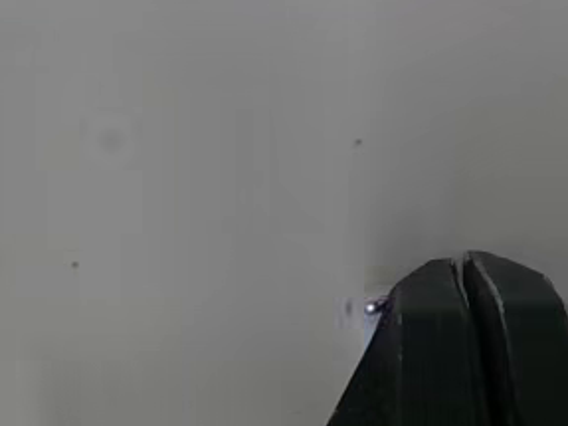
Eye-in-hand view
(1) What's the camera depth reading for point (543, 359) in m? Digits only.
Solution: 0.07
(2) Camera distance of point (452, 2) in m? Digits only.
Solution: 0.10
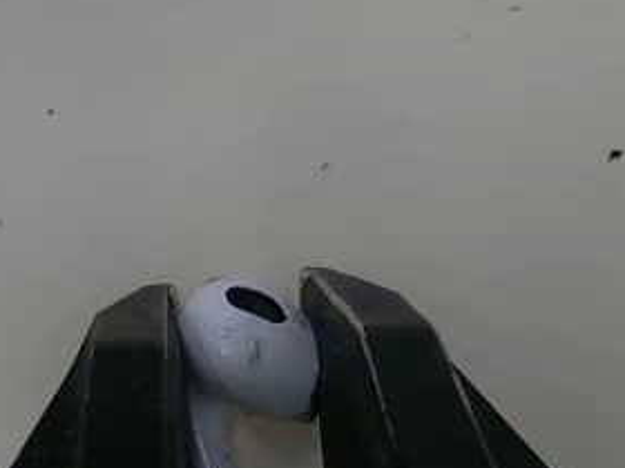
(3) What's the camera depth reading for point (436, 139) in m? Digits only.
Solution: 0.11
(4) Camera distance of point (110, 275) in m? Digits only.
Solution: 0.11
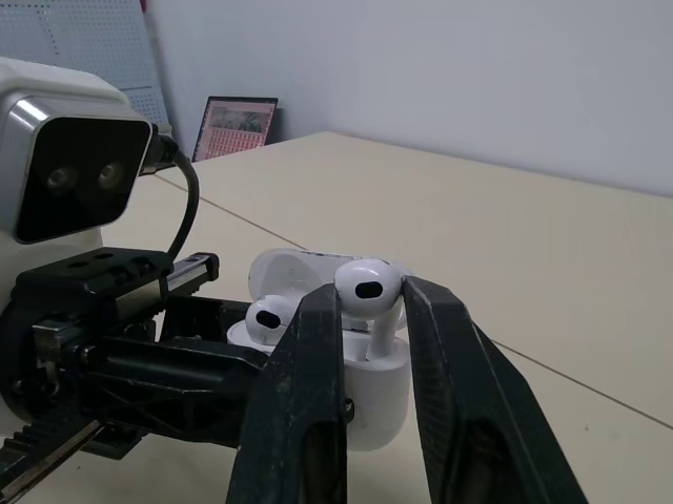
(5) What's the camera depth reading for point (108, 95) in m? Digits only.
Solution: 0.12
(6) Camera distance of point (135, 123) in m? Digits only.
Solution: 0.12
